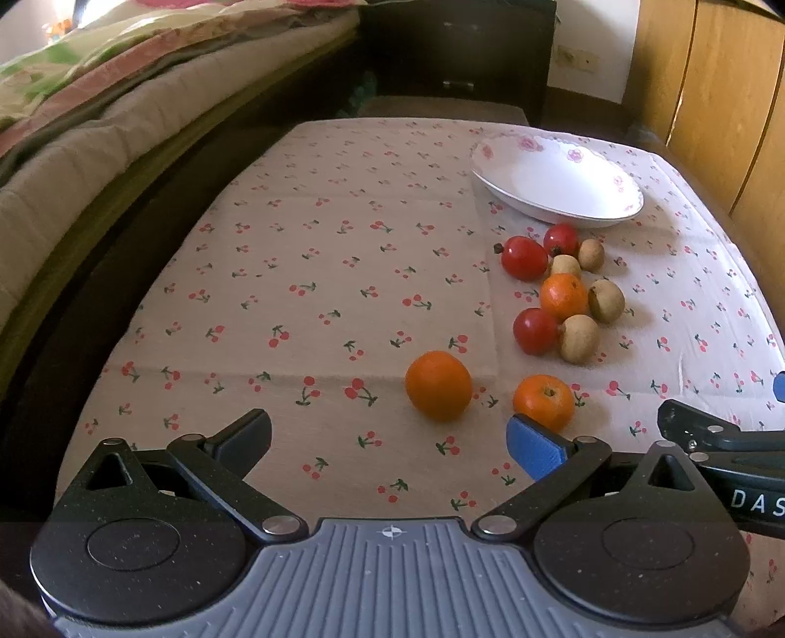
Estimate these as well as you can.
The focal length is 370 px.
Prompt: If a robot that mixes up left and right were told to grab the one on the right in this view, which of the orange @ x=437, y=380 or the pale brown round fruit @ x=579, y=342 would it grab? Return JSON.
Response: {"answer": "the orange"}

Prompt: Looking through the back of a transparency of this image, is the pale brown round fruit @ x=579, y=342 on the right or left of the orange @ x=437, y=380? Return JSON.
Response: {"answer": "left"}

